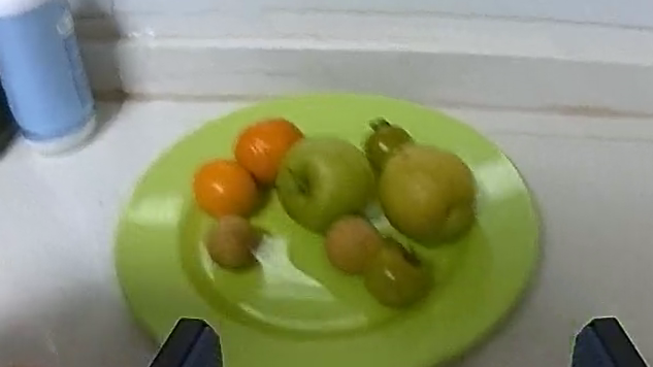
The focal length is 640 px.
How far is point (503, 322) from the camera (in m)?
0.295
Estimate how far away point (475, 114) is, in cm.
43.5
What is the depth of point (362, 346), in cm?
26.7
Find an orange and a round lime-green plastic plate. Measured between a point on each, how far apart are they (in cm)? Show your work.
Orange: at (264, 140), depth ≈ 34.4 cm
Round lime-green plastic plate: at (298, 327), depth ≈ 28.5 cm
Difference in the image plane ≈ 9.1 cm
Depth difference = 34.4 - 28.5 = 5.9 cm
Straight-line distance = sqrt(difference in the image plane^2 + depth difference^2) = sqrt(9.1^2 + 5.9^2) = 10.8 cm
